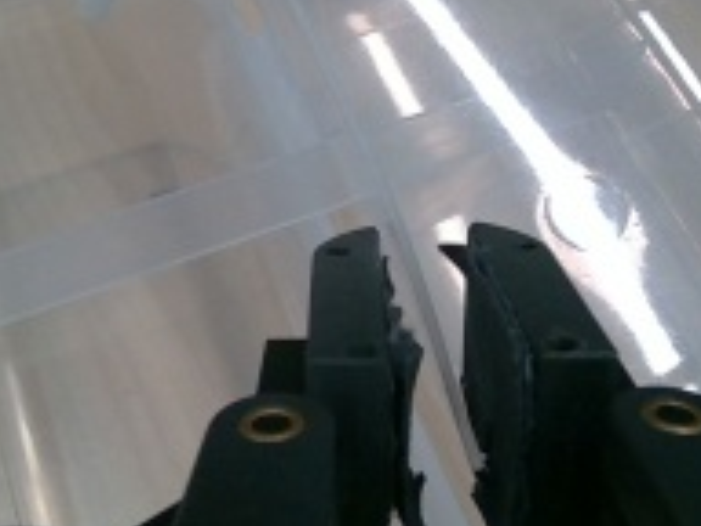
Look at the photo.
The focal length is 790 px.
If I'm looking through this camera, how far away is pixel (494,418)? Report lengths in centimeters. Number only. 8.8
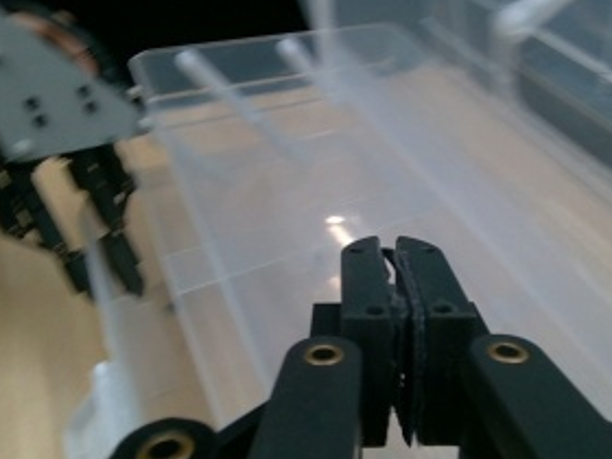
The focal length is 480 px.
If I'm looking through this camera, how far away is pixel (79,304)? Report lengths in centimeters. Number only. 36.5
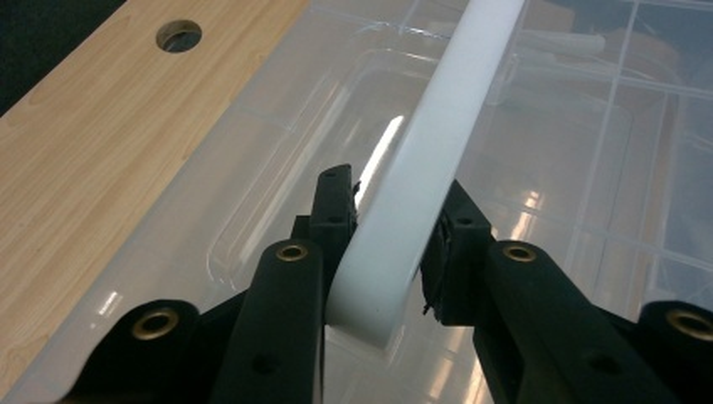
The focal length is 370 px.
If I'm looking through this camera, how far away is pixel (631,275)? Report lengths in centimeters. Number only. 30.9
